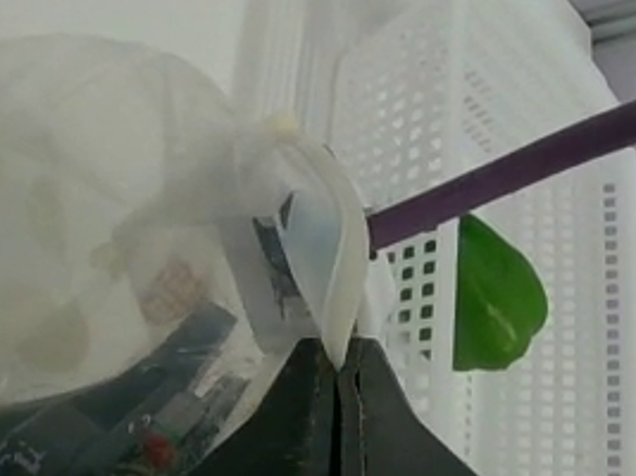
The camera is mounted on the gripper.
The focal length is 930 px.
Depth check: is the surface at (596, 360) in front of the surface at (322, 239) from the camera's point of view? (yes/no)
No
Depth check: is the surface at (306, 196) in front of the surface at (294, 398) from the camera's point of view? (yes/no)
No
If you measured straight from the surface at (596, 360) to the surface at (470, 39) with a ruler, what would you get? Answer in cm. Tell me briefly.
The Euclidean distance from the surface at (596, 360) to the surface at (470, 39) measures 22.8 centimetres.
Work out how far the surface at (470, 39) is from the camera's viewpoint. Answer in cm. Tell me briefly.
The camera sees the surface at (470, 39) at a depth of 54.6 centimetres.
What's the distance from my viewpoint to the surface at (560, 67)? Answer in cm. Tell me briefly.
Relative to the camera, the surface at (560, 67) sits at a depth of 58.7 centimetres.
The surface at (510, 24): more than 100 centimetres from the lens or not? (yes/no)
No
